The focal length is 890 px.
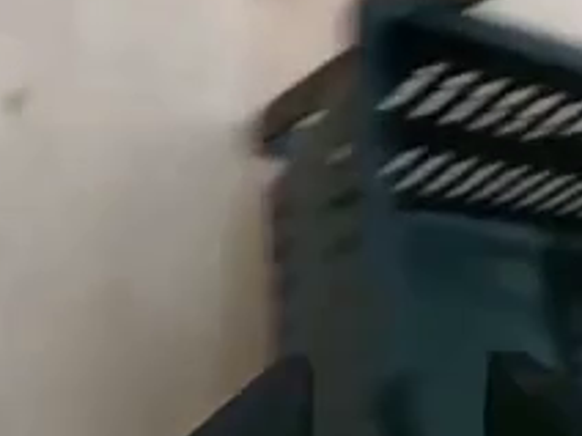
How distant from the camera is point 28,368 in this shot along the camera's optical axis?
0.181 meters

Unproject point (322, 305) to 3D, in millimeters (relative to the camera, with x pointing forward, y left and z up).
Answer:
(178, -6, -18)

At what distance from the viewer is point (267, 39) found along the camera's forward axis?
23.8 cm

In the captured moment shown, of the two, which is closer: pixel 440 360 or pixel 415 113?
pixel 415 113

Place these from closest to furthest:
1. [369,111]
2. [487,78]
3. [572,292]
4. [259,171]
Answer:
[369,111] < [487,78] < [259,171] < [572,292]

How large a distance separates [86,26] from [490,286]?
4.96 inches

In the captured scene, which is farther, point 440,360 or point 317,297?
point 440,360

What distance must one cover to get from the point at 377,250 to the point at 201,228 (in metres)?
0.066

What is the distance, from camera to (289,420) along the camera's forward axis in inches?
3.28

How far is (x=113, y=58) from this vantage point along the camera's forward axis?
21.1cm

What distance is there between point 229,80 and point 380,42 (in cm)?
6.8

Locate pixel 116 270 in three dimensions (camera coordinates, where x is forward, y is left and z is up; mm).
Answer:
(197, 38, -12)

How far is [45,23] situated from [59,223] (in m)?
0.047

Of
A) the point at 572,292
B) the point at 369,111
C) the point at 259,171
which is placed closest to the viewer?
the point at 369,111

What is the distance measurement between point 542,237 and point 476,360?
46 mm

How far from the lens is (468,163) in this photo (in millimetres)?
219

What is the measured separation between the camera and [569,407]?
0.086 metres

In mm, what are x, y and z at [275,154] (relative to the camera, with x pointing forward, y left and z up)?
(227, 4, 16)

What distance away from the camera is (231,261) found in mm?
213

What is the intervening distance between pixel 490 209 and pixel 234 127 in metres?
0.075

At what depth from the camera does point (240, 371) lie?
20.6 cm

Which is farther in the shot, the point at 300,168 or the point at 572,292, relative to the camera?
the point at 572,292

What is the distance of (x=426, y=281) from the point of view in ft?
0.771
